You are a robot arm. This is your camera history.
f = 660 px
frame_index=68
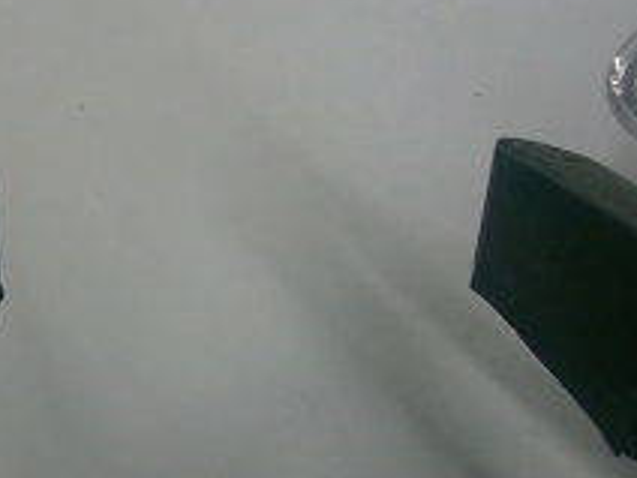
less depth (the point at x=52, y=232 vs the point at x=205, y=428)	the point at x=205, y=428
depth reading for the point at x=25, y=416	155mm
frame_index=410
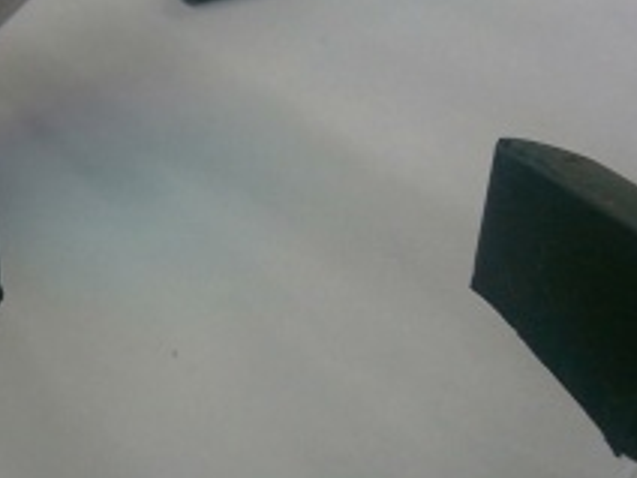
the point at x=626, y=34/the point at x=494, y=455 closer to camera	the point at x=494, y=455
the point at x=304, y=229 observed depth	230mm
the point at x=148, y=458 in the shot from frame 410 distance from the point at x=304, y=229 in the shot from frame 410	91mm
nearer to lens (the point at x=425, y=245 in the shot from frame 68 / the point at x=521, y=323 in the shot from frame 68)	the point at x=521, y=323 in the shot from frame 68
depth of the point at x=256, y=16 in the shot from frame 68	190mm
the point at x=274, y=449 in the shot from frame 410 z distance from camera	199mm
